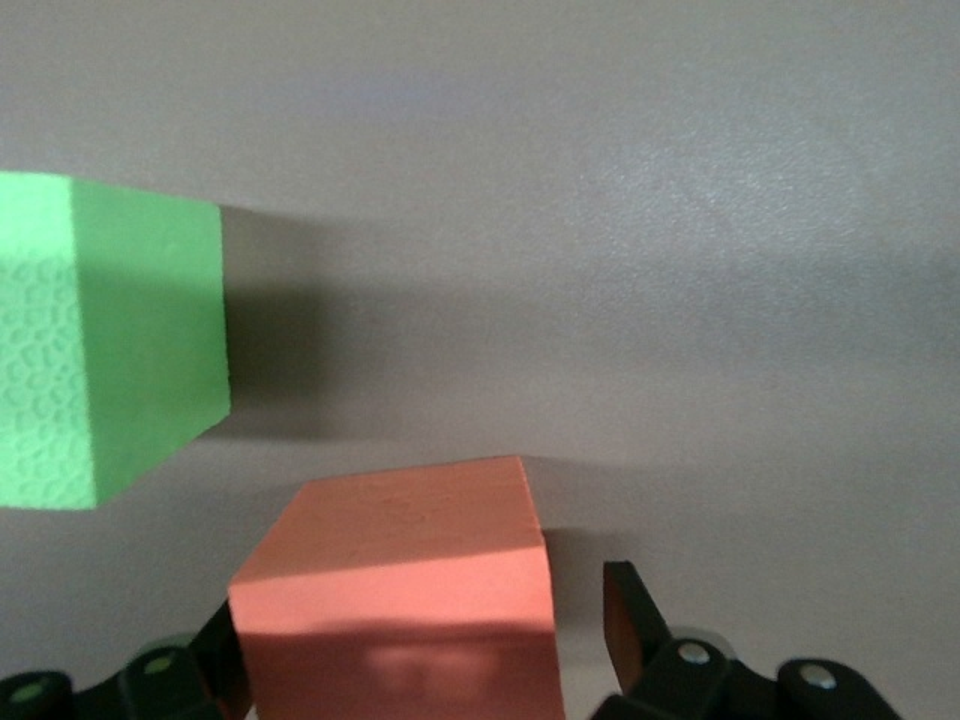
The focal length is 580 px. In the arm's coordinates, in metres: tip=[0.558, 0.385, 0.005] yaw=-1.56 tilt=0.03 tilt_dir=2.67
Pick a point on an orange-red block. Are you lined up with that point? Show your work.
Orange-red block: pixel (399, 578)
Going straight down, the gripper lands at: (445, 573)
Error right in the image ≈ -0.004 m
Error up in the image ≈ 0.027 m
Image right, in the arm's axes = (cos(yaw), sin(yaw)) = (cos(-1.56), sin(-1.56)) = (0.011, -1.000)
Image up, in the arm's axes = (-sin(yaw), cos(yaw)) = (1.000, 0.011)
Move = error right × image right + error up × image up = -0.004 × (0.011, -1.000) + 0.027 × (1.000, 0.011) = (0.027, 0.004) m
Goal = tip + move = (0.558, 0.385) + (0.027, 0.004) = (0.585, 0.389) m
Length of the move = √(0.027² + 0.004²) = 0.027 m
Lined up (within 0.02 m)? 0.027 ≥ 0.02, so no
